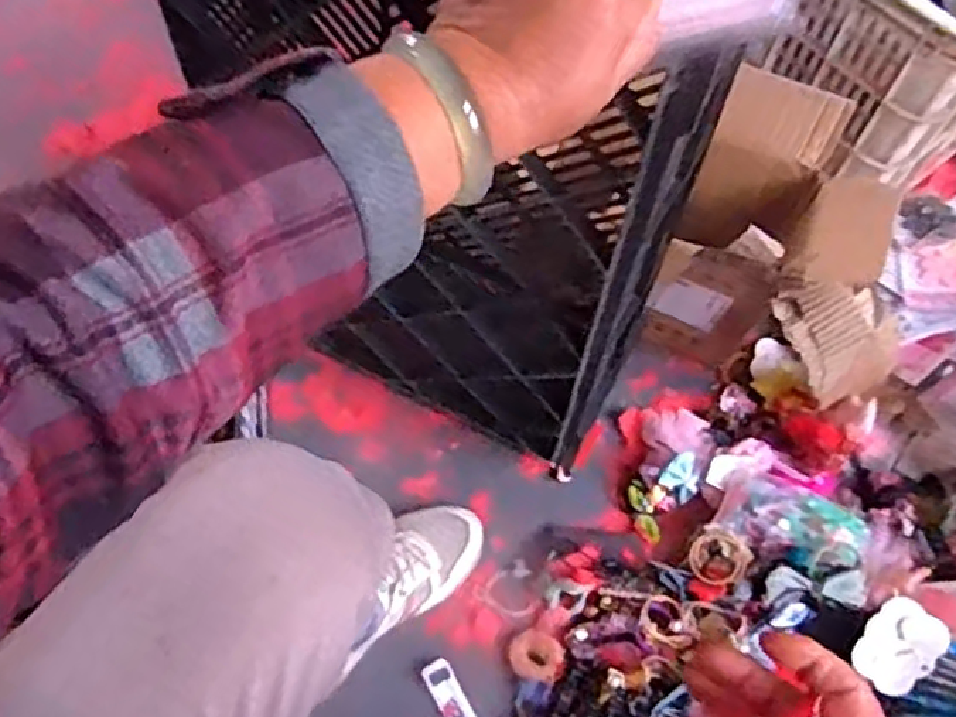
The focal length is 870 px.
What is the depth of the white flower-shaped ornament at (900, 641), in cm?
81.1
